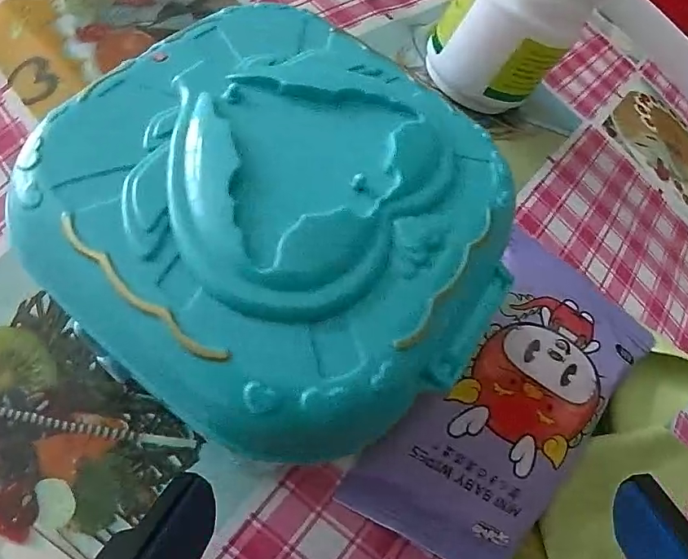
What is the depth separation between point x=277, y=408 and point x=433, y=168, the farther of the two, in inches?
0.9
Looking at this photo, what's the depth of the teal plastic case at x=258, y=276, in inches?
2.6
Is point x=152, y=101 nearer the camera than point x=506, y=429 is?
Yes.
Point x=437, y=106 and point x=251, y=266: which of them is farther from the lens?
point x=437, y=106
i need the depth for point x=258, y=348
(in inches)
2.6
